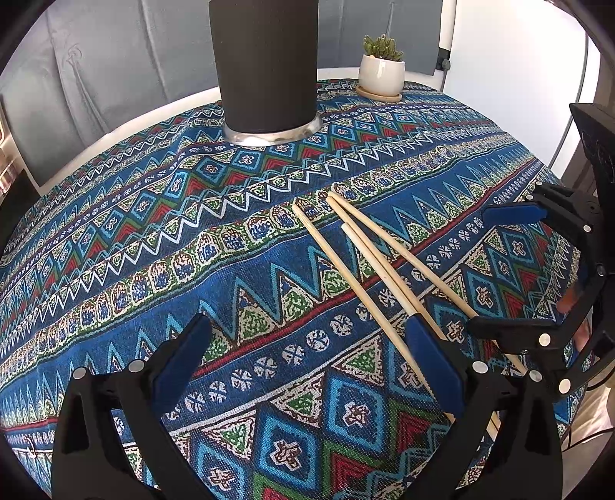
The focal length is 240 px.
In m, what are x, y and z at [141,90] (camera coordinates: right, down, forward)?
(-0.317, -0.308, 0.291)

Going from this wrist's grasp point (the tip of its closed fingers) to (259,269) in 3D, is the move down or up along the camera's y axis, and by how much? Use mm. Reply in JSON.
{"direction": "up", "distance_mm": 24}

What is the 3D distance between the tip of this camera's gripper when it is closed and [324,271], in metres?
0.026

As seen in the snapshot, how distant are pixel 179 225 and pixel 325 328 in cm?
12.4

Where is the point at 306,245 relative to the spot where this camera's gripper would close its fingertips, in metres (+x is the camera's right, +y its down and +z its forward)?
(0.000, -0.038, 0.014)

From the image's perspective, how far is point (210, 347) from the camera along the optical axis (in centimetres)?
10.8

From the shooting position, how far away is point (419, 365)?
8.8 cm

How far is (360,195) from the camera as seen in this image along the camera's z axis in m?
0.173

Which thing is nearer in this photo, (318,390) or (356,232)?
(318,390)

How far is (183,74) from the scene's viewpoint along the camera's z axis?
12.44 inches

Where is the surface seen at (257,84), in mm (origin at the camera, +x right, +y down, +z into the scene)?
(-44, -151, 173)

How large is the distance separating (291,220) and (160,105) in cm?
43.3

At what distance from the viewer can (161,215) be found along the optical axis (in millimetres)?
164

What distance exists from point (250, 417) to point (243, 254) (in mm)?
92

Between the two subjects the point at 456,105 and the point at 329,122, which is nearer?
the point at 329,122

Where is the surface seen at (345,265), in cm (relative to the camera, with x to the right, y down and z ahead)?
(2.3, 0.8, 13.6)

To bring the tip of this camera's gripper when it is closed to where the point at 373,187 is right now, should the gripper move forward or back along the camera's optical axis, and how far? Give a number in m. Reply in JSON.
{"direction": "forward", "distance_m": 0.048}

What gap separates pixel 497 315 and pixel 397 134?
0.723 ft

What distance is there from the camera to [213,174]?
188 millimetres

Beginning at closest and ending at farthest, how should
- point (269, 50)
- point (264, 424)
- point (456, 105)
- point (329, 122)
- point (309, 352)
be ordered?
point (264, 424) < point (309, 352) < point (269, 50) < point (329, 122) < point (456, 105)

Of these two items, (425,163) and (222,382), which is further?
(425,163)

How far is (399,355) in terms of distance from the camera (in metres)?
0.105

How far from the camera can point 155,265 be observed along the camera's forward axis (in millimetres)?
134

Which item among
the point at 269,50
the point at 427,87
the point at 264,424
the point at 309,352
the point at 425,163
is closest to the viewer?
the point at 264,424

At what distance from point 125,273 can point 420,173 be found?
25.8cm

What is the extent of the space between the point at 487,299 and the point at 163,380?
0.587 feet

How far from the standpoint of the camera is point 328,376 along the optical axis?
0.100 meters
